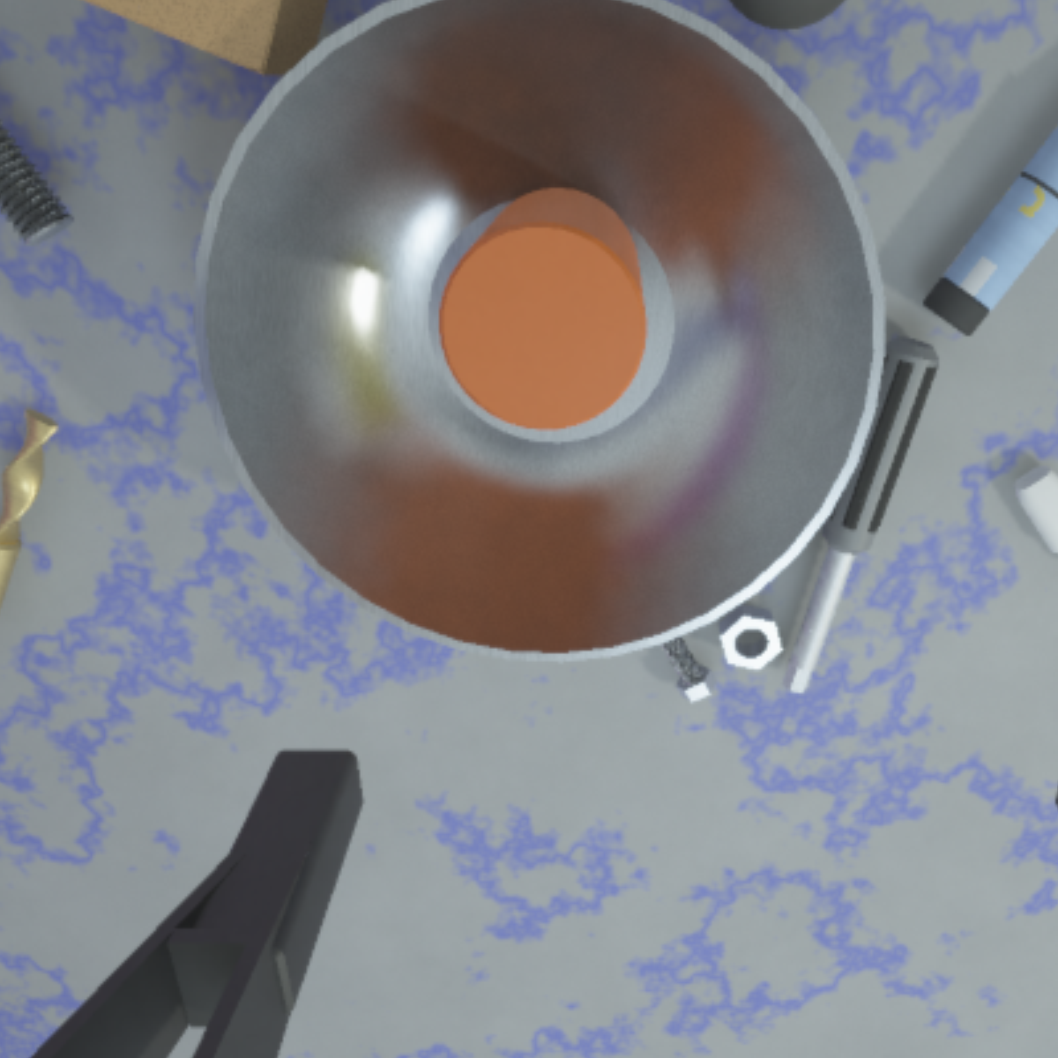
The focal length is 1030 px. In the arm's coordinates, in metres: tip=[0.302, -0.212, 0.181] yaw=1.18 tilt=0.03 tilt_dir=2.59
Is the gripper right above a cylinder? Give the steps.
Cylinder: at (546, 310)
Where the gripper would land: (648, 330)
Gap right in the image ≈ -0.026 m
Gap up in the image ≈ 0.023 m
Image right, in the arm's axes = (cos(yaw), sin(yaw)) = (cos(1.18), sin(1.18)) = (0.381, 0.925)
Image up, in the arm's axes = (-sin(yaw), cos(yaw)) = (-0.925, 0.381)
Move = gap right * image right + gap up * image up = -0.026 * (0.381, 0.925) + 0.023 * (-0.925, 0.381) = (-0.031, -0.015) m
Target = tip + move = (0.302, -0.212) + (-0.031, -0.015) = (0.271, -0.227) m
Length of the move = sqrt((-0.031)^2 + (-0.015)^2) = 0.034 m
Lined up (within 0.02 m)? 0.034 >= 0.02, so no
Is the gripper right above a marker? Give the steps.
Marker: at (1048, 189)
Where the gripper would land: (648, 330)
Gap right in the image ≈ 0.112 m
Gap up in the image ≈ 0.042 m
Image right, in the arm's axes = (cos(yaw), sin(yaw)) = (cos(1.18), sin(1.18)) = (0.381, 0.925)
Image up, in the arm's axes = (-sin(yaw), cos(yaw)) = (-0.925, 0.381)
Move = gap right * image right + gap up * image up = 0.112 * (0.381, 0.925) + 0.042 * (-0.925, 0.381) = (0.004, 0.120) m
Target = tip + move = (0.302, -0.212) + (0.004, 0.120) = (0.306, -0.092) m
Length of the move = sqrt(0.004^2 + 0.120^2) = 0.120 m
Lined up (within 0.02 m)? 0.120 >= 0.02, so no
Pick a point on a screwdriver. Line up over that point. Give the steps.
Screwdriver: at (866, 493)
Where the gripper would land: (648, 330)
Gap right in the image ≈ 0.070 m
Gap up in the image ≈ -0.049 m
Image right, in the arm's axes = (cos(yaw), sin(yaw)) = (cos(1.18), sin(1.18)) = (0.381, 0.925)
Image up, in the arm's axes = (-sin(yaw), cos(yaw)) = (-0.925, 0.381)
Move = gap right * image right + gap up * image up = 0.070 * (0.381, 0.925) + (-0.049) * (-0.925, 0.381) = (0.072, 0.046) m
Target = tip + move = (0.302, -0.212) + (0.072, 0.046) = (0.374, -0.166) m
Length of the move = sqrt(0.072^2 + 0.046^2) = 0.085 m
Lined up before the move (within 0.02 m)? 0.085 >= 0.02, so no
